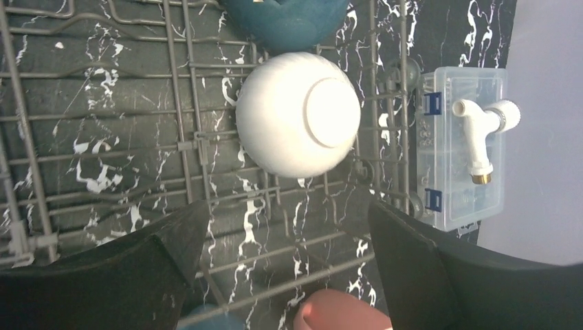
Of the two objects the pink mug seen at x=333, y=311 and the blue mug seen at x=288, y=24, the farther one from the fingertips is the pink mug.
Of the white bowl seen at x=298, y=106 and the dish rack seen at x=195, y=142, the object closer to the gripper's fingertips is the white bowl.
